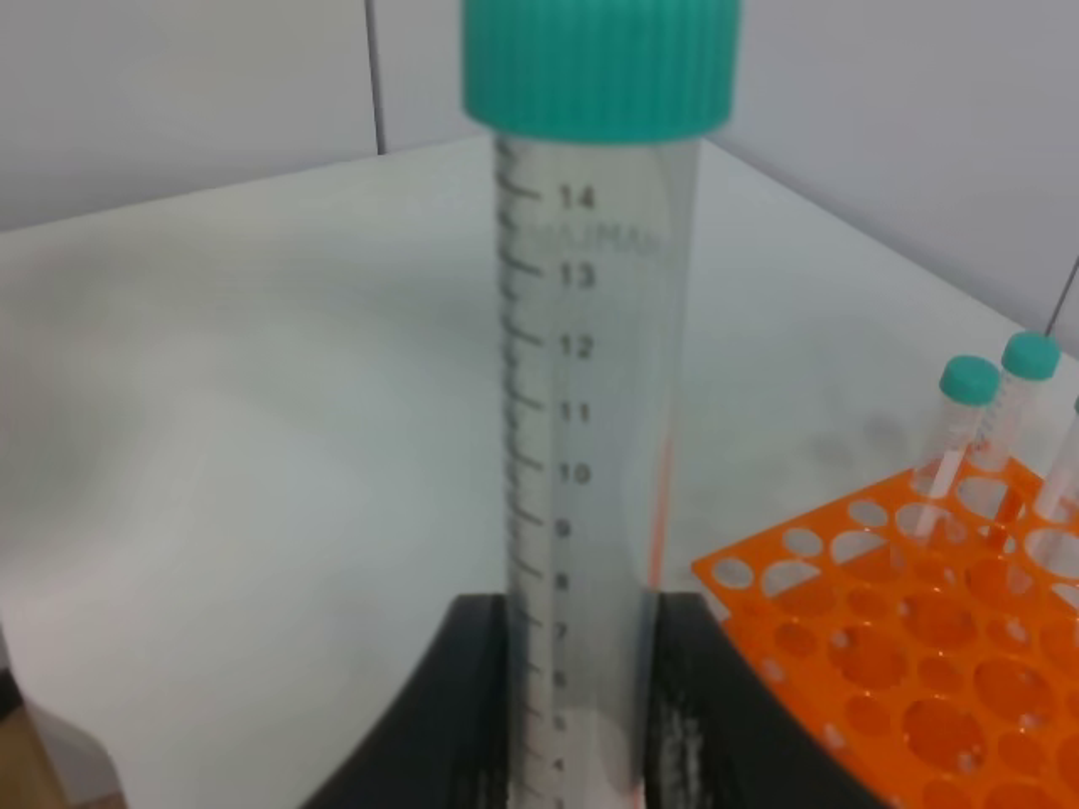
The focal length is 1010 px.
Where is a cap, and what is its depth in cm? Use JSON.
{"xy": [971, 378], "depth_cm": 40.6}
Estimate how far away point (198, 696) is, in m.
0.11
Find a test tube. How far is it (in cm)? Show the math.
Location: (1032, 354)
Opposite edges: (985, 471), (1040, 333)
Apparent span = √((1040 - 985)² + (471 - 333)²) = 149 px
Physical span ≈ 6.6 cm
Depth = focal length · physical span / apparent span = 1010 · 6.6 / 149 = 44.7 cm
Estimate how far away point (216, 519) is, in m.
0.48
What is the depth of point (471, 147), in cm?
82.1
